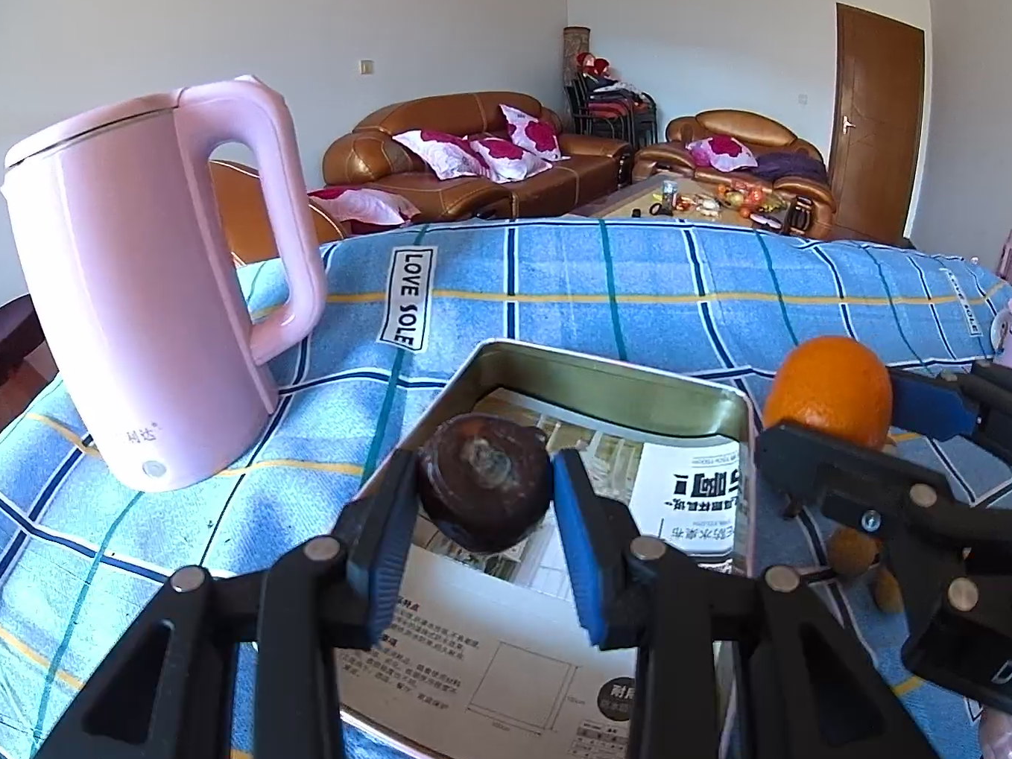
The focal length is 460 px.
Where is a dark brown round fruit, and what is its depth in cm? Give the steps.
Position in the image: (483, 468)
Edges: (485, 415), (485, 553)
Span in the image = 553 − 415 = 138 px
True span ≈ 3.6 cm
Distance = focal length × true span ÷ span in the image = 460 × 3.6 ÷ 138 = 12.0 cm
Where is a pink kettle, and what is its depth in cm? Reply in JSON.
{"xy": [156, 343], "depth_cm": 19.2}
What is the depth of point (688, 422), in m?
0.23
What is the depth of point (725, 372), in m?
0.28
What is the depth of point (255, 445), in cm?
25.3
